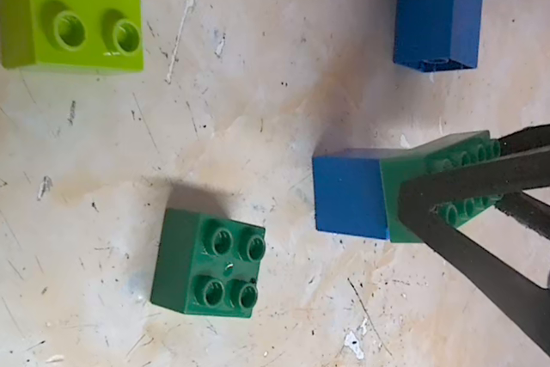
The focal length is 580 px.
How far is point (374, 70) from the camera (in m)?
0.282
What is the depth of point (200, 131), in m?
0.206
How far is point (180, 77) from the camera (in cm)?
19.7
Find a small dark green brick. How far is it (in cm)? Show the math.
Pixel: (210, 248)
Edge pixels: (157, 257), (257, 274)
Span in the image = sqrt((257 - 157)^2 + (274 - 257)^2) = 101 px
Physical span: about 3.5 cm
Distance from the camera = focal length * physical span / span in the image = 580 * 3.5 / 101 = 20.1 cm
